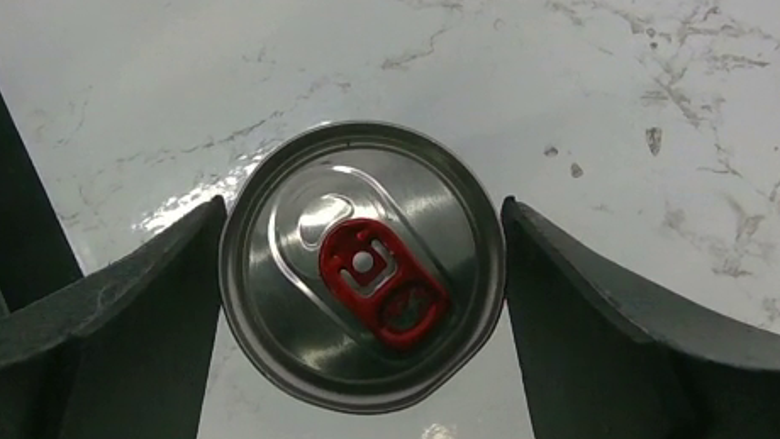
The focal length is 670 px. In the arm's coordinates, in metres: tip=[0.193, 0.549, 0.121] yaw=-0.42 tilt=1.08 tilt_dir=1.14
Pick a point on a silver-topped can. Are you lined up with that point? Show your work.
Silver-topped can: pixel (362, 263)
Where the gripper would land if it went straight down: (363, 219)
Offset right in the picture ≈ -0.001 m
Offset up in the picture ≈ -0.010 m
Picture right, in the arm's axes = (cos(yaw), sin(yaw)) = (cos(-0.42), sin(-0.42)) = (0.913, -0.408)
Picture up, in the arm's axes = (-sin(yaw), cos(yaw)) = (0.408, 0.913)
Move = offset right × picture right + offset up × picture up = -0.001 × (0.913, -0.408) + (-0.010) × (0.408, 0.913) = (-0.005, -0.009) m
Target = tip + move = (0.193, 0.549) + (-0.005, -0.009) = (0.188, 0.540) m
Distance to move = √((-0.005)² + (-0.009)²) = 0.010 m
Lined up (within 0.02 m)? 0.010 < 0.02, so yes
